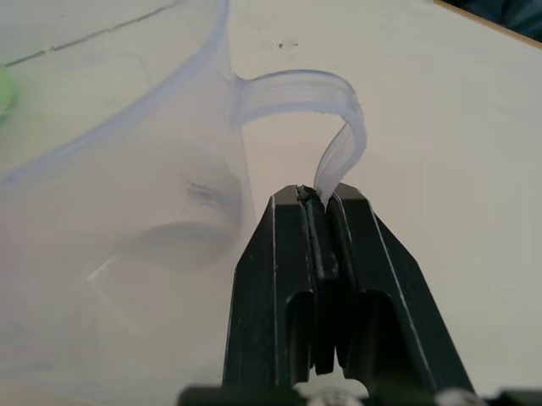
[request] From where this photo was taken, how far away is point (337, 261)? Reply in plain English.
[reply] Relative to the camera, point (337, 261) sits at a depth of 6.1 cm.
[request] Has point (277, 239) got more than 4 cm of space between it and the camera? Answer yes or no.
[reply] yes
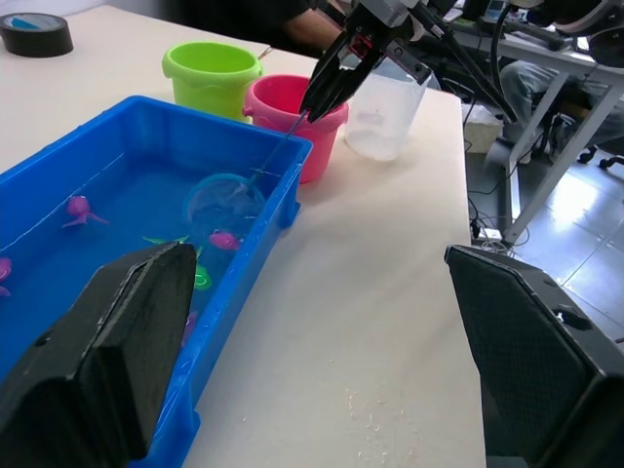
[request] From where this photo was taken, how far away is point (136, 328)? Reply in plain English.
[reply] Relative to the camera, point (136, 328) sits at a depth of 6.3 cm.
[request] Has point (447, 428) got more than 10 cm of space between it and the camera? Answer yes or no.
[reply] yes
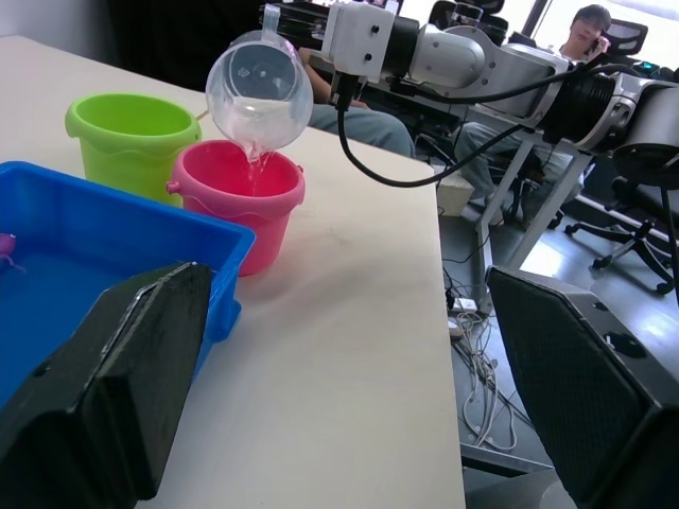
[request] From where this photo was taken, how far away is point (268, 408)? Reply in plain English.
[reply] Relative to the camera, point (268, 408) sits at a depth of 26.1 cm.
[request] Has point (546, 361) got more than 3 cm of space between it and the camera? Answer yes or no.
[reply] yes
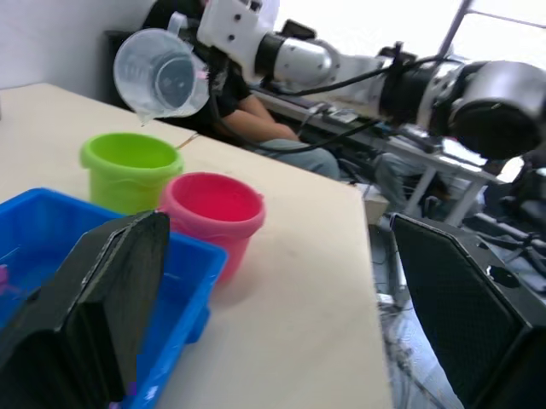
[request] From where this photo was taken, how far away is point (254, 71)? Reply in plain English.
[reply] Relative to the camera, point (254, 71) sits at a depth of 36.5 cm.
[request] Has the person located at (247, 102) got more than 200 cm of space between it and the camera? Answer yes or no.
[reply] no
